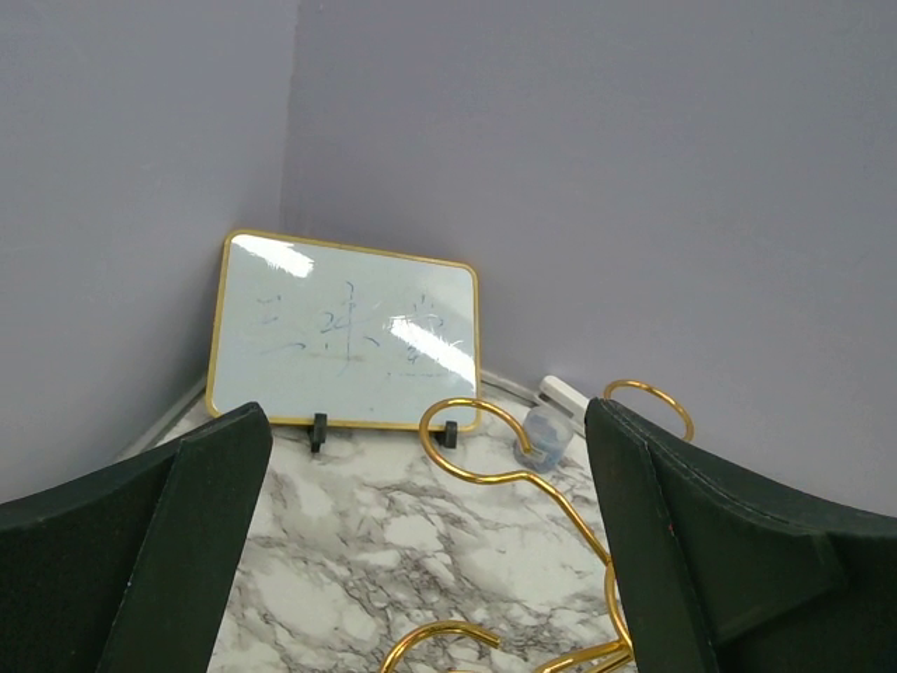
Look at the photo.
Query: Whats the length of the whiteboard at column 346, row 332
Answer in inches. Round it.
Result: I'd guess 12 inches.
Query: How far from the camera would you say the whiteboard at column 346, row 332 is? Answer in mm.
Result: I'd estimate 613 millimetres.
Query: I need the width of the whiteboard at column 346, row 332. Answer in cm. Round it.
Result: Roughly 21 centimetres.
